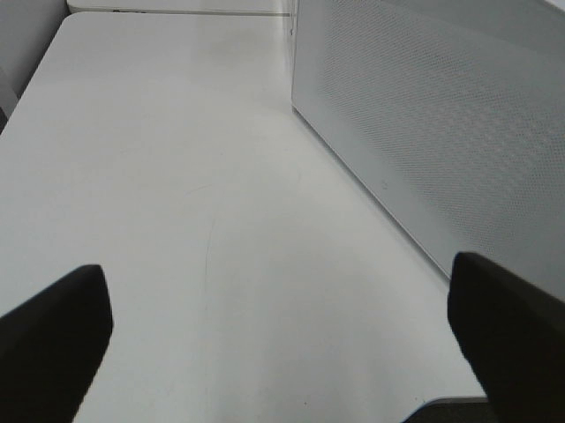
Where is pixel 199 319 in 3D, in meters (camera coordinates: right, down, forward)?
(-0.069, 0.108, 0.371)

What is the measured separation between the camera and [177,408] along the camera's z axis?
0.326 m

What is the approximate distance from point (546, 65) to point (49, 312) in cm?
27.2

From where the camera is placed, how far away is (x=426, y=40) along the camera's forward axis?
32.1 centimetres

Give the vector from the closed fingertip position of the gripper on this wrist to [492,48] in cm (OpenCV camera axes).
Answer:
(13.3, -12.3, 15.6)

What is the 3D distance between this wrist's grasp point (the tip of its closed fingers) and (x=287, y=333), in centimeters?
25.9

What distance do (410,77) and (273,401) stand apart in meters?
0.273

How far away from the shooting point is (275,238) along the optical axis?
16.80 inches

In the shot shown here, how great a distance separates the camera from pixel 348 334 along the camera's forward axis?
36.6cm

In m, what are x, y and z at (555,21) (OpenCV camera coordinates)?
(0.148, -0.092, 0.236)

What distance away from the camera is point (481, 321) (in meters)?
0.106

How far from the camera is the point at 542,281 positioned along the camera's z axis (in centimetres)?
30.2

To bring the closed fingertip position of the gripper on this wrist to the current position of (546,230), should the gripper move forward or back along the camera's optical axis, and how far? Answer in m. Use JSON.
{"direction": "forward", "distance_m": 0.166}

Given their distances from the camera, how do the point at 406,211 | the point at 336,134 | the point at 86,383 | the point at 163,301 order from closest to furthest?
the point at 86,383 < the point at 163,301 < the point at 406,211 < the point at 336,134

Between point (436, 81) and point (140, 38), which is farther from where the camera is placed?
point (140, 38)

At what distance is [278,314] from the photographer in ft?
1.234

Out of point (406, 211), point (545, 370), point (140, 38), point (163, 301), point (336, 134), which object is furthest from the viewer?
point (140, 38)

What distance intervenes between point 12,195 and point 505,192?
459 millimetres

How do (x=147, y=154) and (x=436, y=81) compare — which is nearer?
(x=436, y=81)

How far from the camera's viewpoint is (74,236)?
1.388 ft

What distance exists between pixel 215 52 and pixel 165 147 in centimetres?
20.4

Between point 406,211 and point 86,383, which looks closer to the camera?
point 86,383

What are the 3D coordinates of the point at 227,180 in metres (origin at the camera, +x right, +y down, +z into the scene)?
(-0.059, -0.013, 0.476)

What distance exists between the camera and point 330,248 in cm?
42.1

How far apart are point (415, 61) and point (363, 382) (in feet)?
0.830

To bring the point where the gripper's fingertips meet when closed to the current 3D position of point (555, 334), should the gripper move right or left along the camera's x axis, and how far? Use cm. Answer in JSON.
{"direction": "right", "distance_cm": 5.0}

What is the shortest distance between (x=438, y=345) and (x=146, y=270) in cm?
26.1
